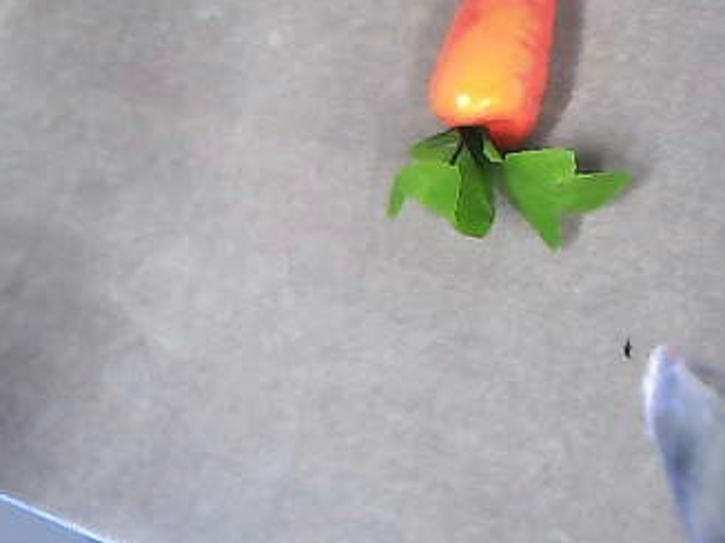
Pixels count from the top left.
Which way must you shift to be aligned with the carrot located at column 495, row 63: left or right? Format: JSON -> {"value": "right"}
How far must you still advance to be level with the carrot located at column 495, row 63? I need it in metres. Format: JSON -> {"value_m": 0.24}
